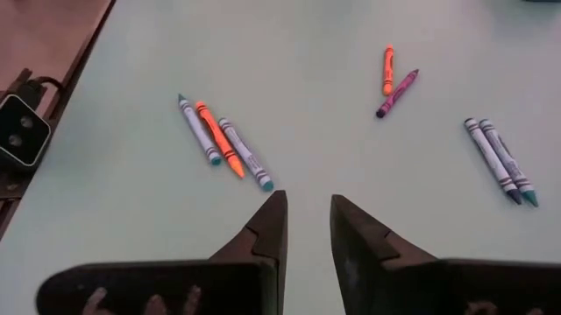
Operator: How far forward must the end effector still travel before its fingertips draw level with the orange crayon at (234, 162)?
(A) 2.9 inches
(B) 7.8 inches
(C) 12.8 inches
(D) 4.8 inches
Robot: D
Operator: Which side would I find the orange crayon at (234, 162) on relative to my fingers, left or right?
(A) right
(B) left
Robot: B
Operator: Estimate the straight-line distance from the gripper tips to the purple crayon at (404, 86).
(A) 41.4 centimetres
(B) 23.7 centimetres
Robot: B
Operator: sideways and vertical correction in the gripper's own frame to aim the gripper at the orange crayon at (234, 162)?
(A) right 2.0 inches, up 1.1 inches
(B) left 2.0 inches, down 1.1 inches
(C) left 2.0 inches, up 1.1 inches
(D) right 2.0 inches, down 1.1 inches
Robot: B
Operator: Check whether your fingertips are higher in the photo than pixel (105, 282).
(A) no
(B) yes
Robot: B
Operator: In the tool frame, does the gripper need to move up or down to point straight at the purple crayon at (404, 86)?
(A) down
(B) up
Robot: B
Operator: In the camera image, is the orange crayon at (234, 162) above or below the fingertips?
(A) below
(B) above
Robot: B
